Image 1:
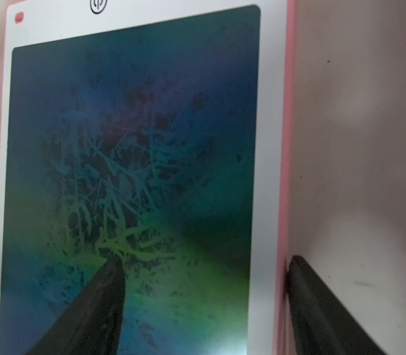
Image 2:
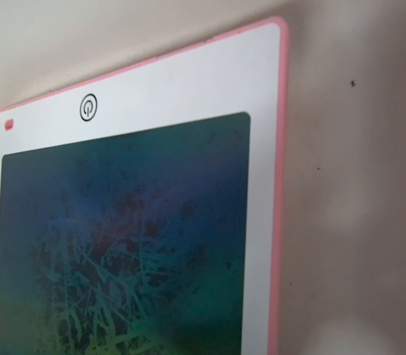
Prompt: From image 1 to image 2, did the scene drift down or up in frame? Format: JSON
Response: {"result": "down"}

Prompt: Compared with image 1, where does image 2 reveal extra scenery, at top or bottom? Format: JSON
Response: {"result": "top"}

